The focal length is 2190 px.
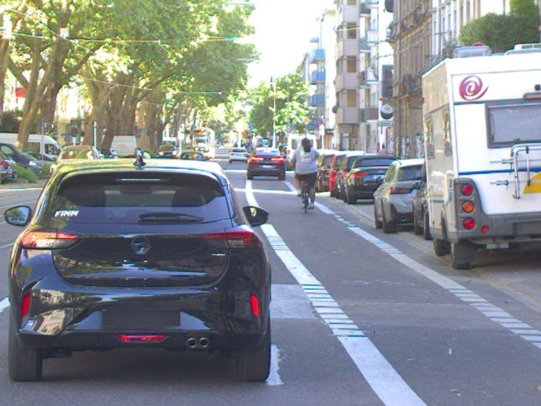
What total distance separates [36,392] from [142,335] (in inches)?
38.9

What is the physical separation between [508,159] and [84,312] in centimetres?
1537

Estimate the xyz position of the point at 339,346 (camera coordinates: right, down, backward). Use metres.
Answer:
(0.54, 1.11, -17.21)

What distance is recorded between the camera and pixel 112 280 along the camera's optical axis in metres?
13.3

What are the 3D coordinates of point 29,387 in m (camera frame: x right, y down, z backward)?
(-1.51, 1.15, -13.74)

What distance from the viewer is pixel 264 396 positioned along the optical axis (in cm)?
1368

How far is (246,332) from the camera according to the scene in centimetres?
1330

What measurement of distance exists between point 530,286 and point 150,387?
12.5 metres

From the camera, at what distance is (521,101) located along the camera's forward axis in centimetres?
2806

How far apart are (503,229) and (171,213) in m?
14.9

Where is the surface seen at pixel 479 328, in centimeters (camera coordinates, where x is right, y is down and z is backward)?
(186, 111, -1968)

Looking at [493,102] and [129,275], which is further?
[493,102]

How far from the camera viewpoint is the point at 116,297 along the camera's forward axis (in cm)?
1320

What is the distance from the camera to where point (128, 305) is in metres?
13.2

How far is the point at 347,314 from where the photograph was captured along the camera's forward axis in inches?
828

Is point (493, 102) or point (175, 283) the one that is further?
point (493, 102)

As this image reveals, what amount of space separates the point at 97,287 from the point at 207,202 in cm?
90

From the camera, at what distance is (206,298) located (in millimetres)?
13293

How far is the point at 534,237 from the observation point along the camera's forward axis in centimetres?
2846

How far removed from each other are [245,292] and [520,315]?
8457 millimetres
